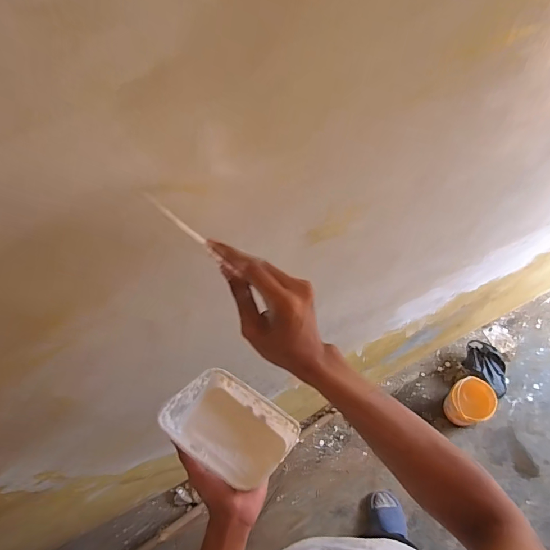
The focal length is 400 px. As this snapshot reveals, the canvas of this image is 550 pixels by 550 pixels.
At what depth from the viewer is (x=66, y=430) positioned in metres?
0.705

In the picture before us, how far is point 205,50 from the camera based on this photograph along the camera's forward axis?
0.354 metres

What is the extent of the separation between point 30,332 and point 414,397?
1.386 metres

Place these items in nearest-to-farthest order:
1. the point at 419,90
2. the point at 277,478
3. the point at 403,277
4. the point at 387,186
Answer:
the point at 419,90 → the point at 387,186 → the point at 403,277 → the point at 277,478

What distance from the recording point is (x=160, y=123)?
37.2cm

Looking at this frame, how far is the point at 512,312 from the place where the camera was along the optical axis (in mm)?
1627

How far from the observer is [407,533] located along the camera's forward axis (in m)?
1.217

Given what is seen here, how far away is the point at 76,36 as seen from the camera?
306 millimetres

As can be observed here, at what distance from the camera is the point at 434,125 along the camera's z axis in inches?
20.85

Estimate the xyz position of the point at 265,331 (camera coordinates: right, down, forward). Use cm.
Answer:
(-0.7, 5.6, 37.0)

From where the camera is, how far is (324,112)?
1.473ft

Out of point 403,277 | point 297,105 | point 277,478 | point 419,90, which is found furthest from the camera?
point 277,478

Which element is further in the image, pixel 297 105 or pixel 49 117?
pixel 297 105

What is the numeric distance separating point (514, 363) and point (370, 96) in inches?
58.35

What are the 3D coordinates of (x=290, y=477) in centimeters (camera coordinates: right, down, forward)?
(6.2, 77.2, 138.7)

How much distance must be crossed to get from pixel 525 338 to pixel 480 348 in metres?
0.258

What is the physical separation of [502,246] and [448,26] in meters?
0.696

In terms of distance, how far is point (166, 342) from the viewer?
1.967 feet

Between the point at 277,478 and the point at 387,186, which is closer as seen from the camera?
the point at 387,186

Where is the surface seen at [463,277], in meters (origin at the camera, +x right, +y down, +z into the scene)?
(0.510, 0.014, 1.028)

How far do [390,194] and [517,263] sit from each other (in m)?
0.773

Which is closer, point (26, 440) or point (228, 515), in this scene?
point (228, 515)

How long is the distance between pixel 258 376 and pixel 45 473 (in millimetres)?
492
